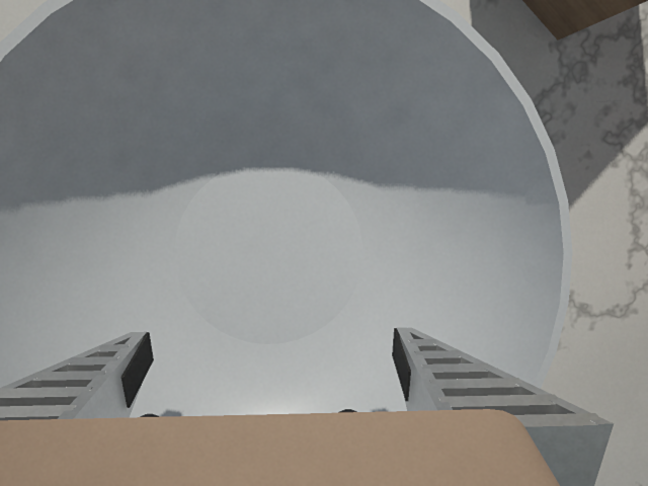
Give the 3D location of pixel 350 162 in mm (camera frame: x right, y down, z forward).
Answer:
(11, -33, 184)

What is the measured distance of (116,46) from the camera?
138 mm

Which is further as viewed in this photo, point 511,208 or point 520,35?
point 520,35

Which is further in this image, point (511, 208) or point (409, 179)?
point (409, 179)

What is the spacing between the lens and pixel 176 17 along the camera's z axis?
13.8 cm

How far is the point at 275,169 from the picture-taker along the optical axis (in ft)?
0.60

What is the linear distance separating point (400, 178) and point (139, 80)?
10.1cm

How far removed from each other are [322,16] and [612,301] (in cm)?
18.4

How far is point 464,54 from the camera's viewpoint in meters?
0.14

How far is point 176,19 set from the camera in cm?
13.9

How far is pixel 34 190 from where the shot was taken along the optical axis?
14.8 centimetres

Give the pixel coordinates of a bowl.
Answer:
(272,198)

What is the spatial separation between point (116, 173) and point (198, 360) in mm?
82

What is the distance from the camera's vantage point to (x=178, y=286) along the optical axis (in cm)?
18.7

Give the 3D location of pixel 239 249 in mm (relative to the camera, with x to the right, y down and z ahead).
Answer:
(-35, 3, 187)

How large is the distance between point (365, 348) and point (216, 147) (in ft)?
0.34

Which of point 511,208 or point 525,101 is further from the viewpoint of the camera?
point 511,208

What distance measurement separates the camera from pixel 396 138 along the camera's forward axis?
0.570 ft
